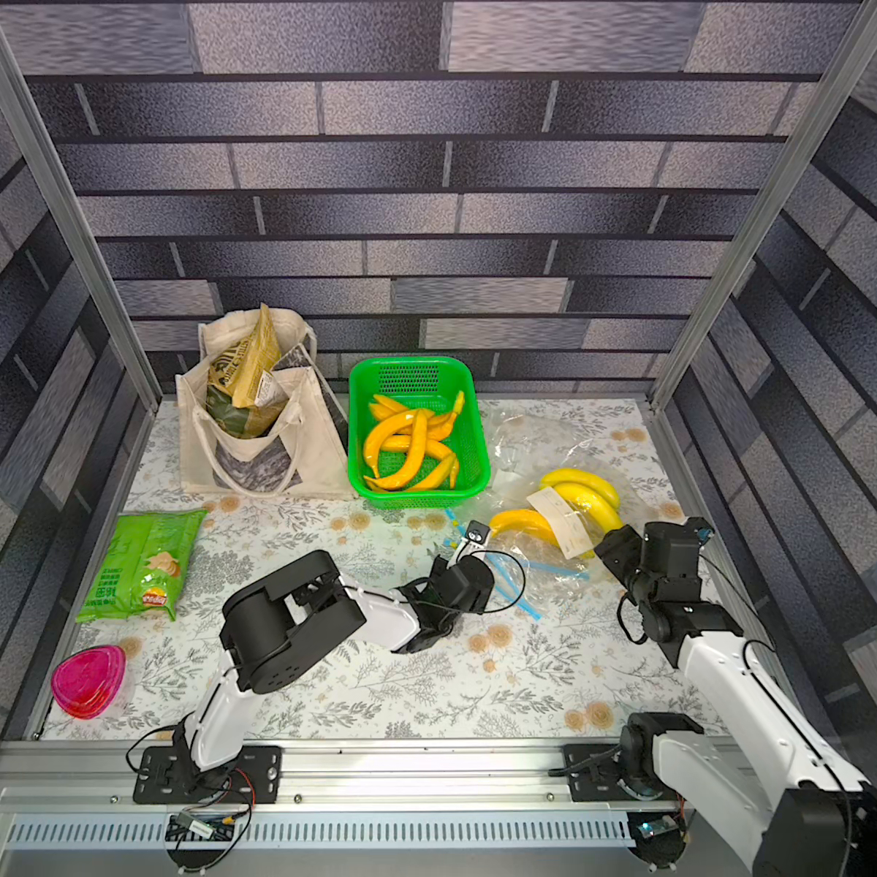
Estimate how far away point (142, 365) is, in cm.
117.8
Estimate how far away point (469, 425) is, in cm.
107.3
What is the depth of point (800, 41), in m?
0.75
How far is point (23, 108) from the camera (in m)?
0.78
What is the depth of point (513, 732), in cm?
79.5
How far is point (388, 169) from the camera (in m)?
0.89
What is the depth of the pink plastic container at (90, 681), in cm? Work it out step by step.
Real size ≈ 9.9 cm
Edges: (90, 644), (90, 718)
Size in pixels = 718 - 644 = 74 px
Focal length ≈ 530 px
Distance from the camera = focal length × real size / size in pixels = 530 × 9.9 / 74 = 70.9 cm
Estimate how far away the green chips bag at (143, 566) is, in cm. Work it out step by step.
Real size ≈ 14.7 cm
Edges: (102, 554), (184, 578)
Size in pixels = √((184 - 102)² + (578 - 554)²) = 85 px
Distance from the camera = focal length × real size / size in pixels = 530 × 14.7 / 85 = 91.7 cm
